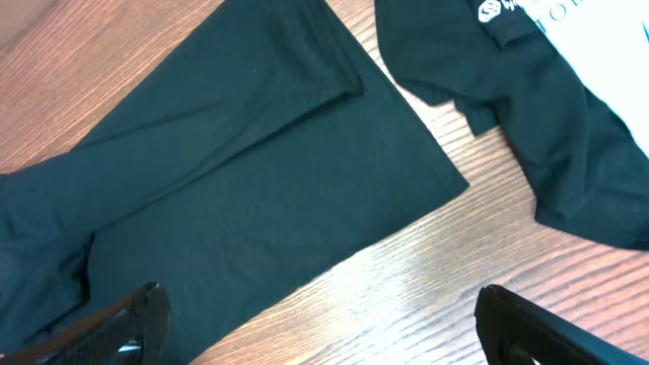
Need to know: does aligning with the dark cloth at x=265, y=160 require a leftward move of the jaws?
yes
Still short of the dark cloth at x=265, y=160 after the jaws advance 18 centimeters straight ahead?
yes
